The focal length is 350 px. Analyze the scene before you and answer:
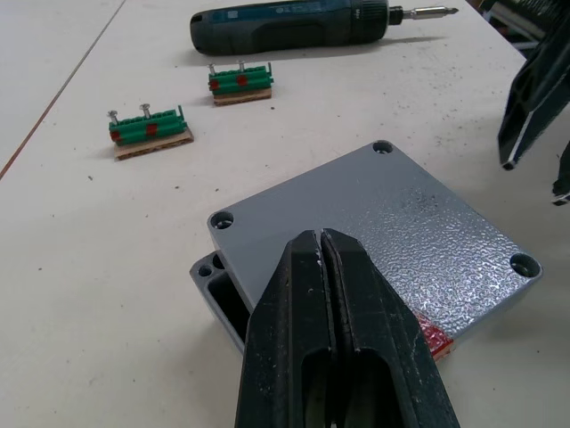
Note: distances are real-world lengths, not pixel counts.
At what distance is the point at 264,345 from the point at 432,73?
11.05 inches

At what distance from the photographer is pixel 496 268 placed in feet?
0.343

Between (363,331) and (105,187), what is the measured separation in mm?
194

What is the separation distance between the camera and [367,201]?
0.125 m

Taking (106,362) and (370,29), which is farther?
(370,29)

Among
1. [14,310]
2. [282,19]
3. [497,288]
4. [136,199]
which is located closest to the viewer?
[497,288]

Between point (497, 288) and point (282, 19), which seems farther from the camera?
point (282, 19)

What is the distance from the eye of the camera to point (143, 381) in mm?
135

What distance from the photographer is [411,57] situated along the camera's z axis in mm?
294

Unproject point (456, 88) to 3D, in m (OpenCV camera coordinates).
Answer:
(0.128, -0.093, 0.262)

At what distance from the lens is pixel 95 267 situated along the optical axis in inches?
6.75

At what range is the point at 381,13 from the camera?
28.9cm

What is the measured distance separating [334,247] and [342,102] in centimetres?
19.0

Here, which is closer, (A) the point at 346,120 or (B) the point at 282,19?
(A) the point at 346,120

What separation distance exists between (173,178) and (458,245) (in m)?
0.160

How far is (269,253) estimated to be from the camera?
11.4 cm

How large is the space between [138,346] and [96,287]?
40mm

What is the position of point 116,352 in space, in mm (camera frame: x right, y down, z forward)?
(-70, 58, 143)

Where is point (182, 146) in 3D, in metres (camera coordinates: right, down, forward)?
(-0.068, -0.043, 0.230)

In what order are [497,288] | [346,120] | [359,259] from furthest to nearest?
[346,120]
[497,288]
[359,259]

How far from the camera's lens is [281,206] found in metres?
0.127

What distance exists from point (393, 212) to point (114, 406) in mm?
125

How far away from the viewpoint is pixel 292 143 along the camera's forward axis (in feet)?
0.739
